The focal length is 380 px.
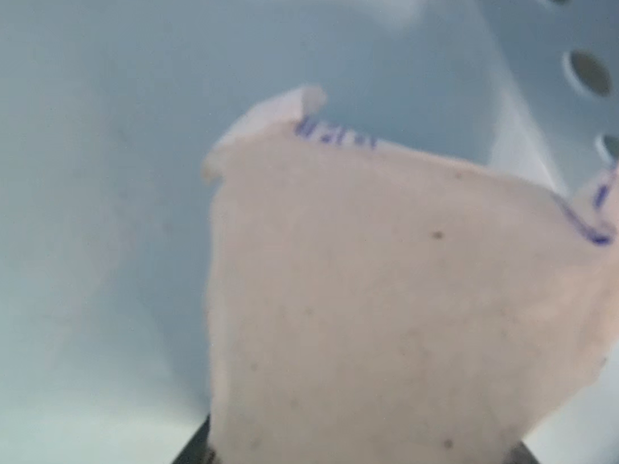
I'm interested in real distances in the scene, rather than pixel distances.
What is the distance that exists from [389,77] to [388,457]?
62mm

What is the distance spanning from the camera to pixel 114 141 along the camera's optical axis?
75 mm

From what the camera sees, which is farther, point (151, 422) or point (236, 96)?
point (151, 422)

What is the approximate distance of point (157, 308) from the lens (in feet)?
0.297

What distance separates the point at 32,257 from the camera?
8.3cm

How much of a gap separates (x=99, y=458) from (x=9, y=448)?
0.020 metres

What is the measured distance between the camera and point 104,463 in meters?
0.105

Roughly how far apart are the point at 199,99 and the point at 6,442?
0.297ft

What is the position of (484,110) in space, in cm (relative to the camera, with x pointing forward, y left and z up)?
(7.4, -3.6, 2.3)

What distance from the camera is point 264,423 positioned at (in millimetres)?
64

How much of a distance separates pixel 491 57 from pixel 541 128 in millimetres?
16

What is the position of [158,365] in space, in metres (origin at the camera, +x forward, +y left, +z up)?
(0.096, 0.036, -0.029)

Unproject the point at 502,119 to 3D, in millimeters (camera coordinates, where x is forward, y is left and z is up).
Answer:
(75, -40, 22)

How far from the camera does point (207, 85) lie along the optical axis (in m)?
0.072

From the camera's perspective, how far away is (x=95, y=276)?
0.281ft

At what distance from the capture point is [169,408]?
10.1cm

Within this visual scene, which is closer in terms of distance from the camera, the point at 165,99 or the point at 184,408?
the point at 165,99

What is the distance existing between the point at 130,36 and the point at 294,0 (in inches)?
1.15

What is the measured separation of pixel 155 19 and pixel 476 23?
0.187ft

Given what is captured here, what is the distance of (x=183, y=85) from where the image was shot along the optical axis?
0.235ft

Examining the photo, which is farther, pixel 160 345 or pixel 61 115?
pixel 160 345
